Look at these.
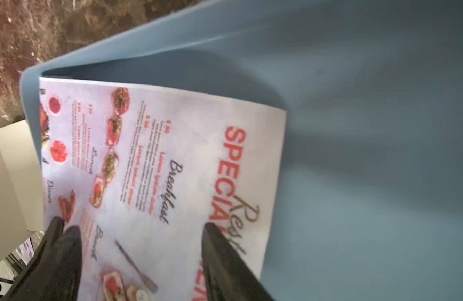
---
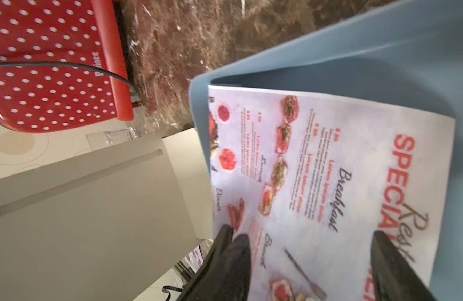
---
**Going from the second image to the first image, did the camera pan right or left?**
Right

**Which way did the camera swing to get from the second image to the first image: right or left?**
Right

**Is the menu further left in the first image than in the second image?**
Yes

